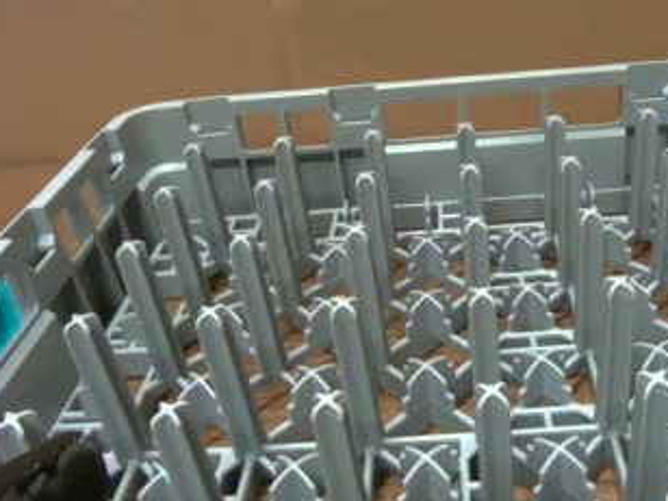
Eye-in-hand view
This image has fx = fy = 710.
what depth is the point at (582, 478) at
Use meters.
0.267

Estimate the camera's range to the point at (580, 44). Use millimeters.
562

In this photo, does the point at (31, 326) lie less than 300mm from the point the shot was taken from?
no

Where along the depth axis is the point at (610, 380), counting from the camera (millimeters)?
280

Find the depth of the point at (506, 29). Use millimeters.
565

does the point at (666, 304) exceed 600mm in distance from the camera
no

